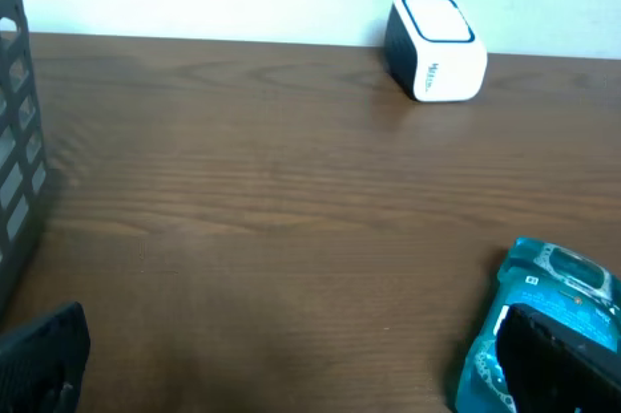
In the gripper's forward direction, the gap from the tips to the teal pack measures five inches.
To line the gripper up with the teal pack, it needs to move six inches right.
